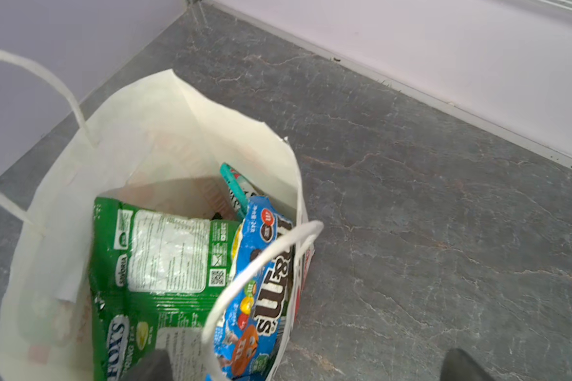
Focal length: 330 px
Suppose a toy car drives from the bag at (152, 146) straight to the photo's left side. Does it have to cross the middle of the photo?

no

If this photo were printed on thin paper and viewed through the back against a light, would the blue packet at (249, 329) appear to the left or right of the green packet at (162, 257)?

left

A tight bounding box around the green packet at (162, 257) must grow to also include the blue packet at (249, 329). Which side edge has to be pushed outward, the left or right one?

right

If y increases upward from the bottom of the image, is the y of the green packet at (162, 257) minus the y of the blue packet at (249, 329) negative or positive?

positive

